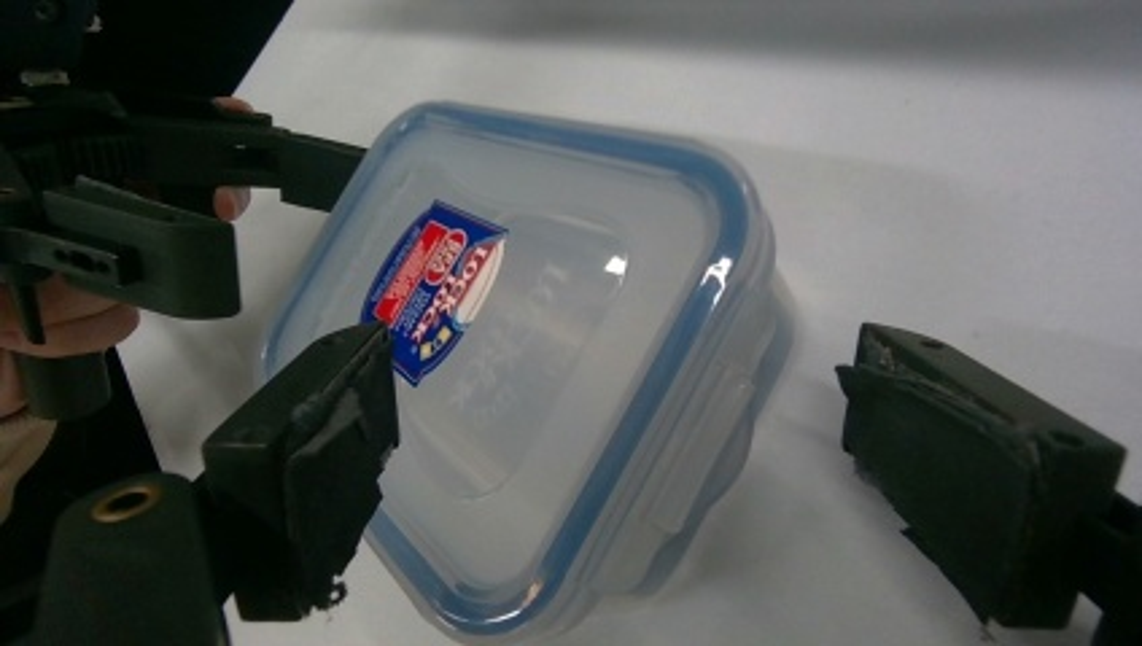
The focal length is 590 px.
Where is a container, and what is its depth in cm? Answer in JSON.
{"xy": [540, 353], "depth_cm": 10.2}
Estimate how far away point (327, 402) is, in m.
0.072
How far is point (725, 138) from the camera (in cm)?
16.1
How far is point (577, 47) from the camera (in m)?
0.214
